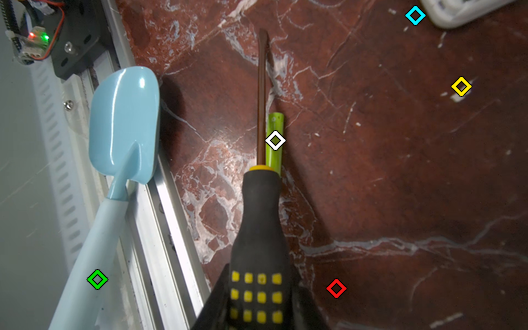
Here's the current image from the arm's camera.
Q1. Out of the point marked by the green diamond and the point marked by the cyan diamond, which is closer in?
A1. The closer one is the point marked by the cyan diamond.

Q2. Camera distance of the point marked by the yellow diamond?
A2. 9.5 cm from the camera.

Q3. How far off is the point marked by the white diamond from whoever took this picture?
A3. I'd estimate 11.4 cm.

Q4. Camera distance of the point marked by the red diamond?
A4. I'd estimate 10.6 cm.

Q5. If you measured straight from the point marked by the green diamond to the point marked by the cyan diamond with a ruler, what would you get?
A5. Straight line: 26.0 cm.

